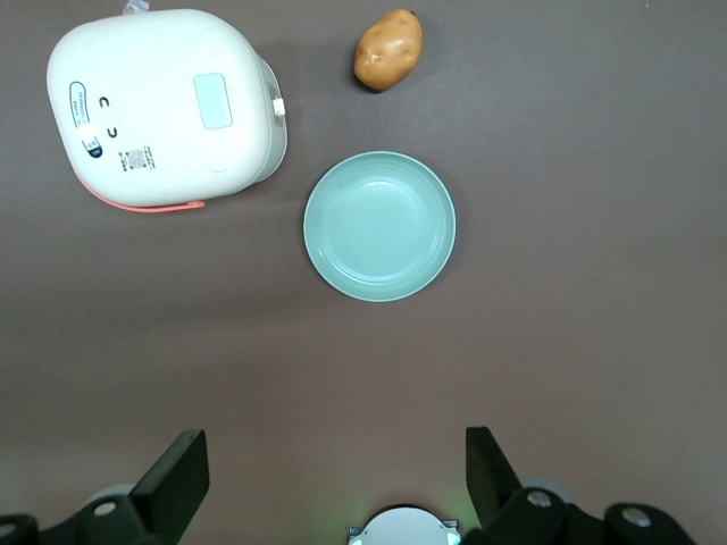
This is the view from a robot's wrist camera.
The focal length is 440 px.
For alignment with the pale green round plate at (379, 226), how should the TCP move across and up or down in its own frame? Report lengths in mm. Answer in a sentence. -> It's 23 mm right and 60 mm up in the gripper's frame.
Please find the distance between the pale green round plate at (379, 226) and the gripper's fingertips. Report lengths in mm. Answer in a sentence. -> The separation between the fingertips and the pale green round plate at (379, 226) measures 448 mm.
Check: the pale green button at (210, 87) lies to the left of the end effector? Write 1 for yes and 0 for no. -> 1
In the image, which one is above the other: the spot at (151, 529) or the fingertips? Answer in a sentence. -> In the image, the fingertips are above the spot at (151, 529).
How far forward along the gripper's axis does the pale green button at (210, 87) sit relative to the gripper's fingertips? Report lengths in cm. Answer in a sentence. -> The pale green button at (210, 87) lies ahead of the gripper tips, along the gripper axis, by 24.3 cm.
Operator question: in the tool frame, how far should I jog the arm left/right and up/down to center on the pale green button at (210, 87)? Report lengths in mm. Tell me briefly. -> Go 127 mm left and 183 mm up.
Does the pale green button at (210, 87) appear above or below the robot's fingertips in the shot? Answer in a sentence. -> In the shot, the pale green button at (210, 87) is above the robot's fingertips.
